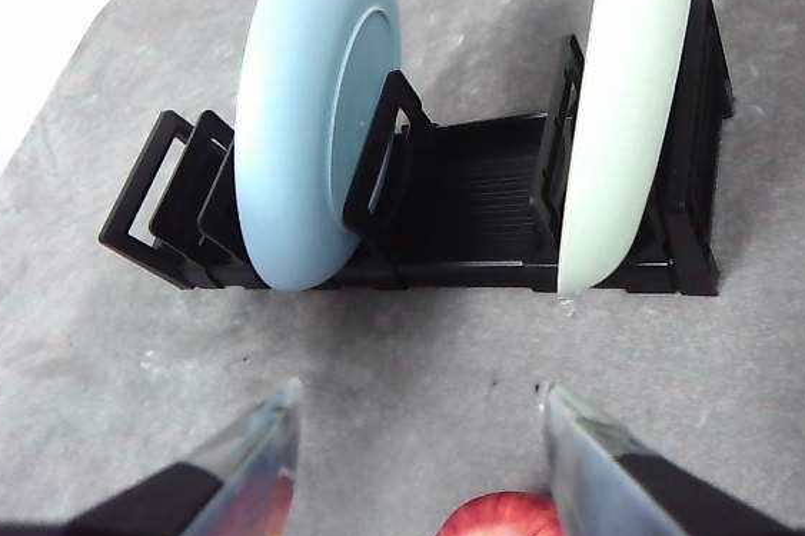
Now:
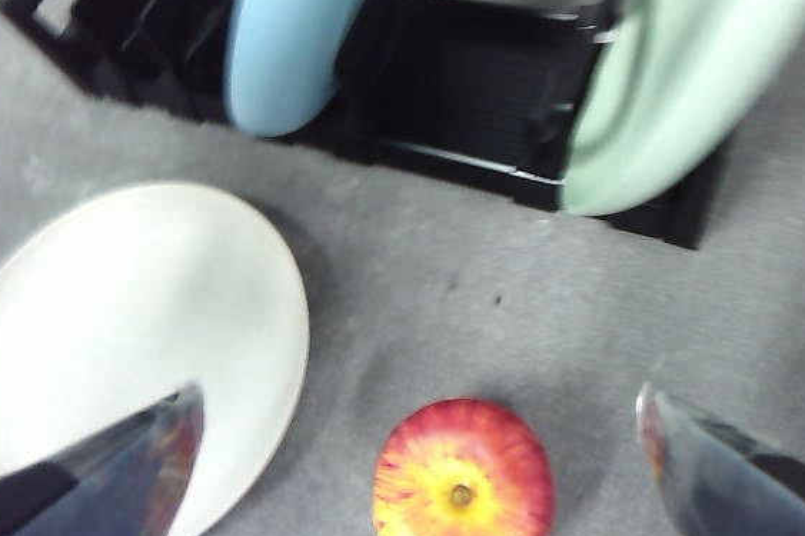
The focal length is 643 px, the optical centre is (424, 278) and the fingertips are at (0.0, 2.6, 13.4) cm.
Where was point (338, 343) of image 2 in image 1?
[403, 461]
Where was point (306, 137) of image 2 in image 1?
[349, 278]
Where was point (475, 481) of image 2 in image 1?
out of view
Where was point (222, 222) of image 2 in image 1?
[294, 368]
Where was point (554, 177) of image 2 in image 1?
[556, 260]
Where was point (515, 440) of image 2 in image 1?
[540, 525]
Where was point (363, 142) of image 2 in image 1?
[393, 270]
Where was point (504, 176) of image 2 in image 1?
[517, 270]
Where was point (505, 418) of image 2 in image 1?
[530, 504]
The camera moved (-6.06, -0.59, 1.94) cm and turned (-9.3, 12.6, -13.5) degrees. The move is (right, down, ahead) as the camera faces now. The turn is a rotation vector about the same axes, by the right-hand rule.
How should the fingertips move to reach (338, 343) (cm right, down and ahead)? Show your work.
In image 1: (403, 461)
Lens distortion: small
Corrected for the turn = (403, 461) rotated by (9.3, -12.6, 13.5) degrees = (231, 331)
Disparity in x = 231 - 338 = -107 px
Pixels from centre = 231 - 424 = -193 px
Depth = (focal length * move right - pixels from centre * move ahead) / disparity = (643 * (-6.06) - (-193) * 1.94) / (-107) = (-3896.58 - (-374.42)) / (-107) = -3522.16 / (-107) = 32.9 cm
Right of the camera = (x - centre x) * depth / focal length = (338 - 424) * 32.9 / 643 = -4.4 cm
Down from the camera = (y - centre y) * depth / focal length = (343 - 278) * 32.9 / 643 = 3.3 cm
Offset = (right, down, depth) - fingertips = (-4.4, 3.3, 32.9) - (0.0, 2.6, 13.4) = (-4.4, 0.7, 19.5) cm
Between the fingers? no
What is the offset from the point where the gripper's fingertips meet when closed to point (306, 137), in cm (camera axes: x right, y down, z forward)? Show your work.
In image 1: (349, 278)
Lens distortion: small
Corrected for the turn = (349, 278) rotated by (9.3, -12.6, 13.5) degrees = (213, 134)
Disparity in x = 213 - 306 = -93 px
Pixels from centre = 213 - 424 = -211 px
Depth = (focal length * move right - pixels from centre * move ahead) / disparity = (643 * (-6.06) - (-211) * 1.94) / (-93) = (-3896.58 - (-409.34)) / (-93) = -3487.24 / (-93) = 37.5 cm
Right of the camera = (x - centre x) * depth / focal length = (306 - 424) * 37.5 / 643 = -6.9 cm
Down from the camera = (y - centre y) * depth / focal length = (137 - 278) * 37.5 / 643 = -8.2 cm
Offset = (right, down, depth) - fingertips = (-6.9, -8.2, 37.5) - (0.0, 2.6, 13.4) = (-6.9, -10.8, 24.1) cm
Between the fingers? no
